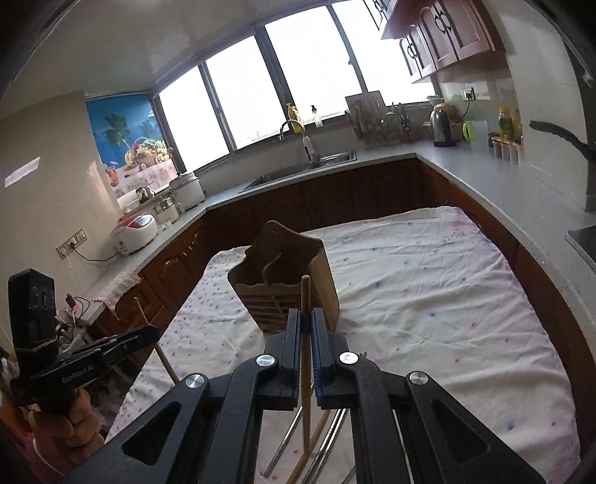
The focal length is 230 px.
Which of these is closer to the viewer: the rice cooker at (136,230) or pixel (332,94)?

the rice cooker at (136,230)

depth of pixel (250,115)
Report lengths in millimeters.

approx. 1804 millimeters

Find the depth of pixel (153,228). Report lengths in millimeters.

approx. 1290 millimeters

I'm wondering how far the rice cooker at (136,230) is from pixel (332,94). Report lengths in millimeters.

approx. 1807 millimeters

